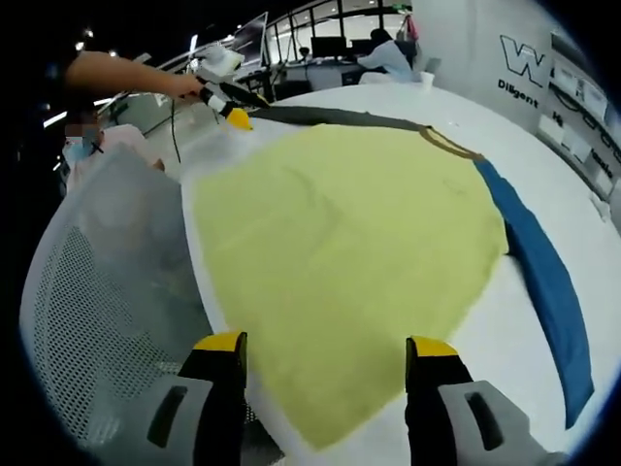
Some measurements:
> I'd like the distance from the camera to the brown collar near (448, 144).
around 28.7 centimeters
> Based on this photo, what's the distance between the white cup near (425, 80) and the brown collar near (448, 144)?
around 72.2 centimeters
> Quick check: how far is the spot at (380, 95) from the spot at (193, 184)?
around 59.5 centimeters
> what is distance of the spot at (296, 374) to the camera
around 12.1 centimeters
> Depth difference? the white cup near (425, 80) vs. the spot at (193, 184).
around 35.4 centimeters
> Tell me the distance from the viewpoint to the spot at (380, 95).
around 51.4 centimeters
> Where along the depth axis is the spot at (239, 173), counting from the camera?
around 28.0 centimeters
> Range to the spot at (154, 190)?
around 21.7 centimeters
